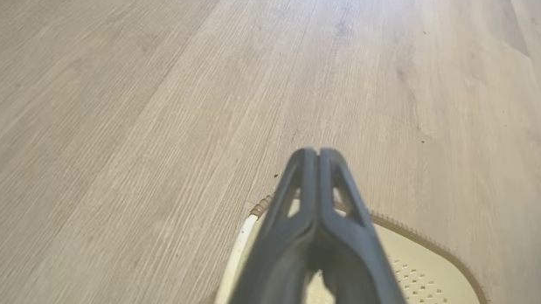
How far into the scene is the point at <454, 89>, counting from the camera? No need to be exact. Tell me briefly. I'd say 1.00 metres.
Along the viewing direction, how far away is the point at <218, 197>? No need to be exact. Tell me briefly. Maybe 0.61 metres.
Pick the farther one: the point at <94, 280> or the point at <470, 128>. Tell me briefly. My answer is the point at <470, 128>.
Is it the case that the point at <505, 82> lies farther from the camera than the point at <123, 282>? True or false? true
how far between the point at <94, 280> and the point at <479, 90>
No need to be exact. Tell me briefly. Close to 0.95 metres.
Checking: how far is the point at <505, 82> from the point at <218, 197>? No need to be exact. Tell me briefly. approx 0.94 metres
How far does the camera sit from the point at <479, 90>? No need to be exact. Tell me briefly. 1.04 metres from the camera.
